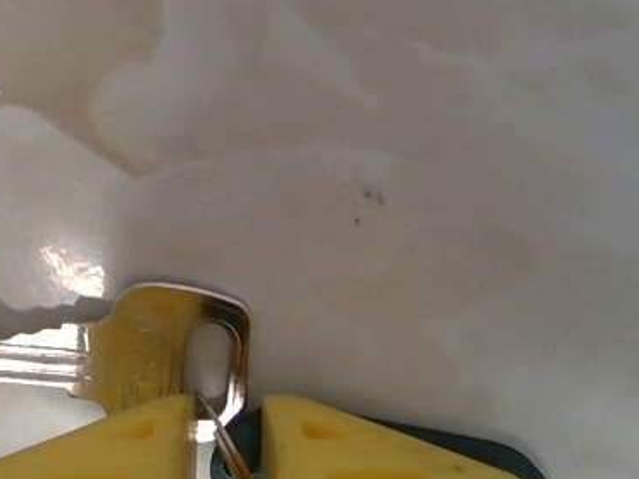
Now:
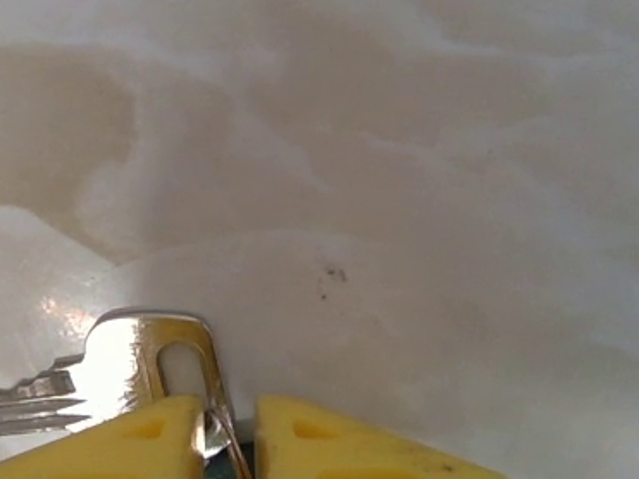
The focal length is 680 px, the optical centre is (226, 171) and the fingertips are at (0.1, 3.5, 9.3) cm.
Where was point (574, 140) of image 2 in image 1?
out of view
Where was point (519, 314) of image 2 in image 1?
[565, 248]
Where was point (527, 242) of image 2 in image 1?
[583, 169]
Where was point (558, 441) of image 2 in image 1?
[588, 388]
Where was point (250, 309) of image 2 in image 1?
[276, 232]
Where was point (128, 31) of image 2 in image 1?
out of view
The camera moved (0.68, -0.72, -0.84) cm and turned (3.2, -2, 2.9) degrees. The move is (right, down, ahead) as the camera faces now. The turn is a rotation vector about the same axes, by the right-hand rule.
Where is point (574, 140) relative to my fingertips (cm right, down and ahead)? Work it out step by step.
Match in image 1: out of view, so can't triangulate
Depth by eye ~ 8.6 cm
Right of the camera = (x - centre x) * depth / focal length = (574 - 226) * 8.6 / 680 = 4.4 cm
Down from the camera = (y - centre y) * depth / focal length = (140 - 171) * 8.6 / 680 = -0.4 cm
From the fingertips = (right, down, depth) - fingertips = (4.4, -0.4, 8.6) - (0.1, 3.5, 9.3) = (4.3, -3.9, -0.7) cm
Between the fingers? no
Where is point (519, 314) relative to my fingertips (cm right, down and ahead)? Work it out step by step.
Match in image 1: (565, 248)
Lens distortion: small
Without the rotation = (565, 248) rotated by (-3.2, 2, -2.9) degrees = (602, 270)
Parallax in x = 602 - 519 = 83 px
Pixels from centre = 602 - 226 = 376 px
Depth = (focal length * move right - pixels from centre * move ahead) / parallax = (680 * 0.68 - 376 * (-0.84)) / 83 = (462.4 - (-315.84)) / 83 = 778.24 / 83 = 9.4 cm
Right of the camera = (x - centre x) * depth / focal length = (519 - 226) * 9.4 / 680 = 4.1 cm
Down from the camera = (y - centre y) * depth / focal length = (314 - 171) * 9.4 / 680 = 2.0 cm
From the fingertips = (right, down, depth) - fingertips = (4.1, 2.0, 9.4) - (0.1, 3.5, 9.3) = (4.0, -1.5, 0.1) cm
Between the fingers? maybe
